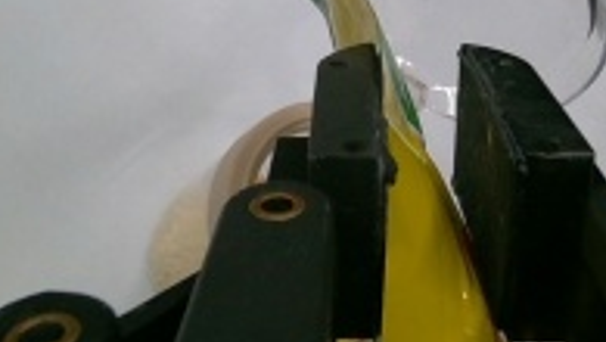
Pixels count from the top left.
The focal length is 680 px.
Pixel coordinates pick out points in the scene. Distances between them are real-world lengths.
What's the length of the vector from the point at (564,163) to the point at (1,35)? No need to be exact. 27 centimeters
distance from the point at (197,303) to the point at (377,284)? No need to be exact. 3 centimeters
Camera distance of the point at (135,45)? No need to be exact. 31 centimeters
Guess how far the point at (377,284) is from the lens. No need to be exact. 8 centimeters
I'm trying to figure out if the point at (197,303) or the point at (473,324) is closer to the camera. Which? the point at (197,303)
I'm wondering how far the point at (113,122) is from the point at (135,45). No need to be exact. 4 centimeters
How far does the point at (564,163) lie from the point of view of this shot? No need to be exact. 8 centimeters
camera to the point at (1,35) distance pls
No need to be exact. 29 centimeters
